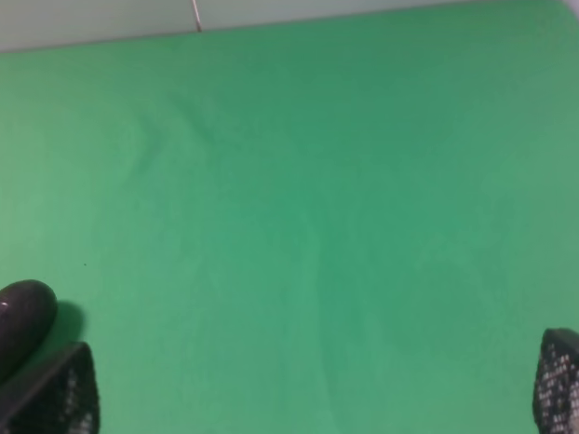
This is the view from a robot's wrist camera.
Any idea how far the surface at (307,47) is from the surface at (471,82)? Straight line: 7.1 in.
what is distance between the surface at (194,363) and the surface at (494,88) Estimated: 15.6 in.
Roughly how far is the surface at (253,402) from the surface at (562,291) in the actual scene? It's about 9.3 in.
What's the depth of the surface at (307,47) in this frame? It's about 24.9 in away.
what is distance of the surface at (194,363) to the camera Maybe 15.6 in.
